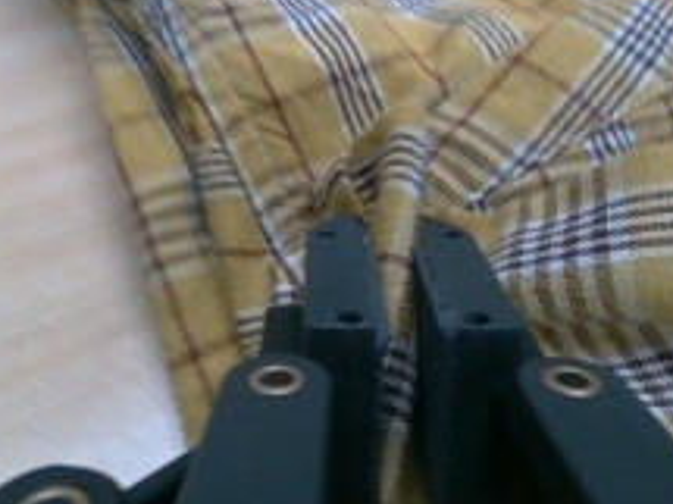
distance from camera to the spot at pixel (352,214) (mm) = 112
range to the spot at pixel (530,133) (mm) = 127
straight-line distance the spot at pixel (352,214) to the spot at pixel (530,133) (mm) = 41
lens-to-spot at pixel (211,361) distance (mm) = 99
z offset the spot at pixel (64,205) from the spot at pixel (549,295) (mm) = 34
closer: the spot at pixel (521,170) or the spot at pixel (405,280) = spot at pixel (405,280)
